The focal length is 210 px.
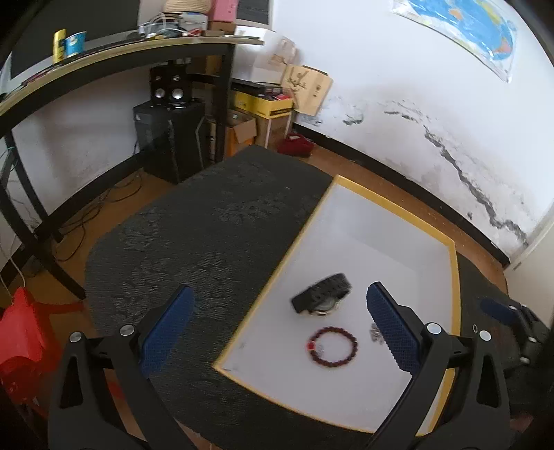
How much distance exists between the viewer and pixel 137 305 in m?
0.228

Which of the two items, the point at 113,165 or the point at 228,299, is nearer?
the point at 228,299

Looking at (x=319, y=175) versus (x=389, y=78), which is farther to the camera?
(x=389, y=78)

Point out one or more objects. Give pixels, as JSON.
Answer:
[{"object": "small ring", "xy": [475, 327]}]

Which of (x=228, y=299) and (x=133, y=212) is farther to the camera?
(x=133, y=212)

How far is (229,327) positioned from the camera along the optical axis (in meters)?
0.242

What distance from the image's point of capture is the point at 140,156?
988mm

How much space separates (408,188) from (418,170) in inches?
6.98

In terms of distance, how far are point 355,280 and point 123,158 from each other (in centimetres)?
126.4

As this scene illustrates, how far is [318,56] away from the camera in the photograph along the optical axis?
1160mm

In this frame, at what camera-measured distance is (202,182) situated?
1.344ft

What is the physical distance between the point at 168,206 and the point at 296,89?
4.367 ft

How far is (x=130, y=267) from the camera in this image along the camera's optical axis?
26.1cm

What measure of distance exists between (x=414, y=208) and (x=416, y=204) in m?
0.070

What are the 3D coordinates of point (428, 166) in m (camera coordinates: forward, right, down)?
(1.233, 1.108, -0.425)

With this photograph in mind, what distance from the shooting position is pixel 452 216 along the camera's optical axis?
50.92 inches

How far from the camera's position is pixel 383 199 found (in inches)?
11.87

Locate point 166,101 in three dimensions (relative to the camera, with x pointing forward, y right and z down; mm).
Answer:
(734, -496, -545)
